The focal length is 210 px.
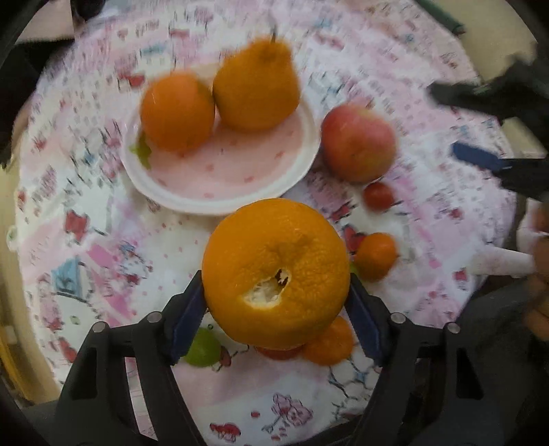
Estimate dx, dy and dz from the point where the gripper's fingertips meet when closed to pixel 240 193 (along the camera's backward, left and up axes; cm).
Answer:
(-4.6, 3.0, 5.7)

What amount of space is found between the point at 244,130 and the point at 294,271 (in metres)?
0.163

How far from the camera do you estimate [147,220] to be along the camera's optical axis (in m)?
0.164

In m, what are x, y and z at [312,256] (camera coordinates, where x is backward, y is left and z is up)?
(-0.090, -0.016, -0.016)

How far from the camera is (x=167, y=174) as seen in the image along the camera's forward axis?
176 millimetres

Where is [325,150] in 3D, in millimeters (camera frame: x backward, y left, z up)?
(-188, -47, 65)

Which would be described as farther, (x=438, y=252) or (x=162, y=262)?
(x=438, y=252)

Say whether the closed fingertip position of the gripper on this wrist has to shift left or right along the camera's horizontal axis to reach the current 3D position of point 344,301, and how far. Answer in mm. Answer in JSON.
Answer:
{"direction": "right", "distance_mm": 34}

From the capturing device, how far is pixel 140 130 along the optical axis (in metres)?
0.171

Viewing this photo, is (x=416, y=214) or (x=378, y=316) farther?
(x=416, y=214)

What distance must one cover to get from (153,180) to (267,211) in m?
0.124

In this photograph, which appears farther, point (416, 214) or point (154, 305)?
point (416, 214)

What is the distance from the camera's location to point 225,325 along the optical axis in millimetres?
91

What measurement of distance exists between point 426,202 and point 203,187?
0.857 ft

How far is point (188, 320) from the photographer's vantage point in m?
0.078

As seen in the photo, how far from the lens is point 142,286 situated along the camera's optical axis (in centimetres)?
14.8

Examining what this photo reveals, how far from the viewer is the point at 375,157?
165 mm

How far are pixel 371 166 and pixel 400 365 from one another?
16.2cm

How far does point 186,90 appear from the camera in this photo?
0.461ft

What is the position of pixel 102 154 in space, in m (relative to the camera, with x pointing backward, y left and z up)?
(-0.166, 0.191, 0.072)

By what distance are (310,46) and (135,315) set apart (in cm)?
43.0

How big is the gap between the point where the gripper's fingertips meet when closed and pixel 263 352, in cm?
6.7

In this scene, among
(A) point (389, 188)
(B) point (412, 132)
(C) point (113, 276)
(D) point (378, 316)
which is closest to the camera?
(D) point (378, 316)

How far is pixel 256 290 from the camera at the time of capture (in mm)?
87

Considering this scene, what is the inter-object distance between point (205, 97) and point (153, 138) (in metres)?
0.056

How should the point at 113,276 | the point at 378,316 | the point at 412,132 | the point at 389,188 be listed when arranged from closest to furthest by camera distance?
1. the point at 378,316
2. the point at 113,276
3. the point at 389,188
4. the point at 412,132

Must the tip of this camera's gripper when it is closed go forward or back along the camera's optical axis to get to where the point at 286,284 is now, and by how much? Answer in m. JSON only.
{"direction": "back", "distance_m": 0.043}
